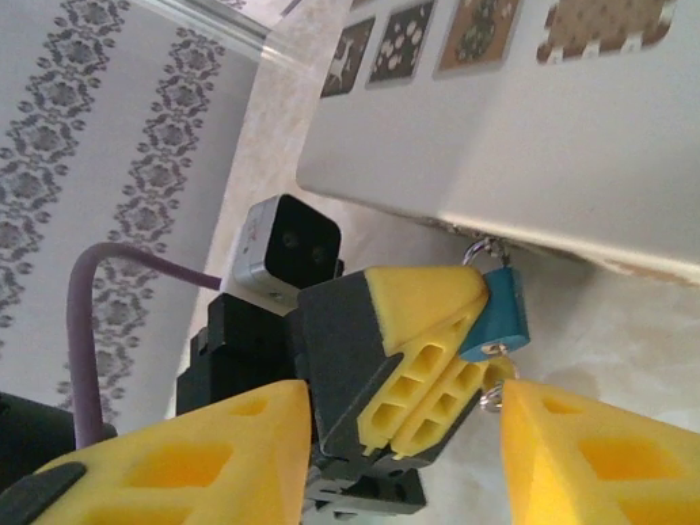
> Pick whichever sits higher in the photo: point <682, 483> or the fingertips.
the fingertips
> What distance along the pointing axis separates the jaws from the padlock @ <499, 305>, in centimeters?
6.9
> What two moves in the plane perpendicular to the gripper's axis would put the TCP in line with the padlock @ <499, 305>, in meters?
0.030 right, 0.029 down
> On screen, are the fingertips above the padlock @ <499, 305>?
no
